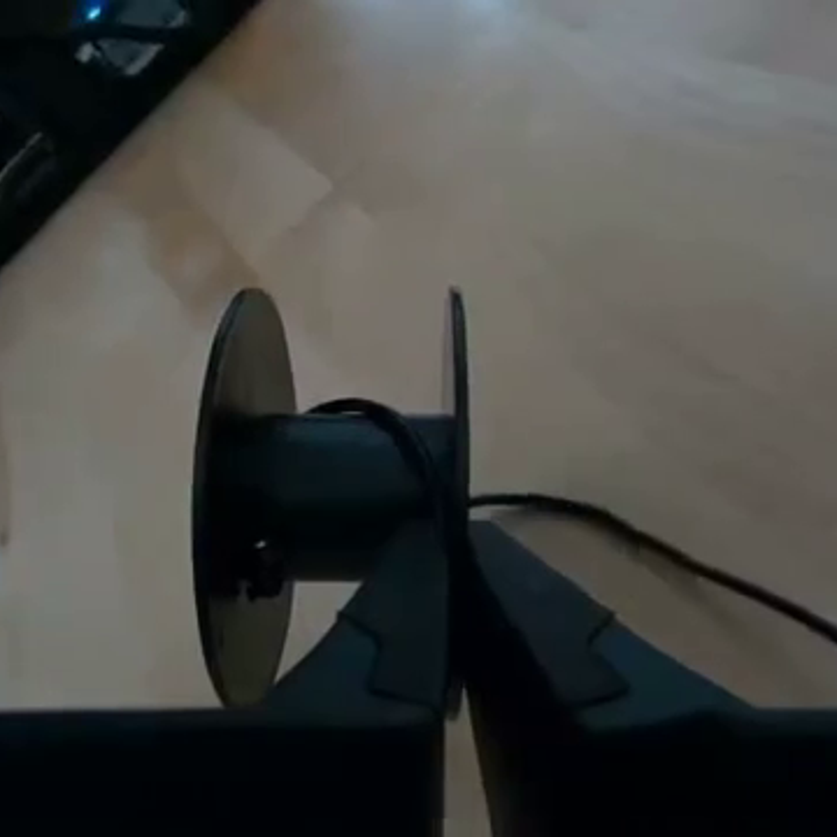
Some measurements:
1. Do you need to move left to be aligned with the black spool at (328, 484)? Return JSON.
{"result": true}
